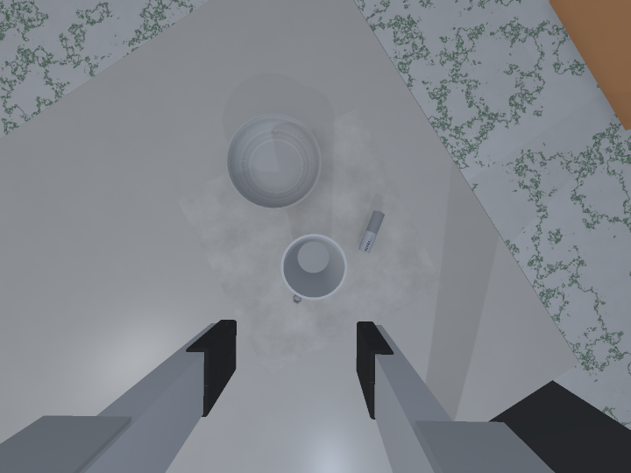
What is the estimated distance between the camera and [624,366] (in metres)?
1.166

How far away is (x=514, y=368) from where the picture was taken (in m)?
0.467

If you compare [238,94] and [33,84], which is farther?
[33,84]

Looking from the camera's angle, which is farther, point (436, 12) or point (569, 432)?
point (436, 12)

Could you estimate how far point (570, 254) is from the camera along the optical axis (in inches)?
45.11

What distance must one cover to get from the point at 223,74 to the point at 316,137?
6.85 inches

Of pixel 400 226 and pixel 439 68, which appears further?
pixel 439 68

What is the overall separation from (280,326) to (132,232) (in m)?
0.276

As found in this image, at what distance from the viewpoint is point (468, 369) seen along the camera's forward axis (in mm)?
466

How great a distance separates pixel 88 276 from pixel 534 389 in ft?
2.429

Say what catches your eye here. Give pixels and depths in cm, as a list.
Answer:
- battery [372,231]: 43.7 cm
- cup [314,266]: 45.2 cm

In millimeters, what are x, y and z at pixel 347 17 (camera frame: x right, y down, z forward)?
(49, -339, 443)

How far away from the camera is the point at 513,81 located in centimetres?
111.8

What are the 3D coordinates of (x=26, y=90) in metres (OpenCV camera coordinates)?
(-1.102, -0.557, 1.093)

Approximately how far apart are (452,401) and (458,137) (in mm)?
989

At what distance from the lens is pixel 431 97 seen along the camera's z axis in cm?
111.6

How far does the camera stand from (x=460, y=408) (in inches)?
18.42

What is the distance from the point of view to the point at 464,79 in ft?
3.657
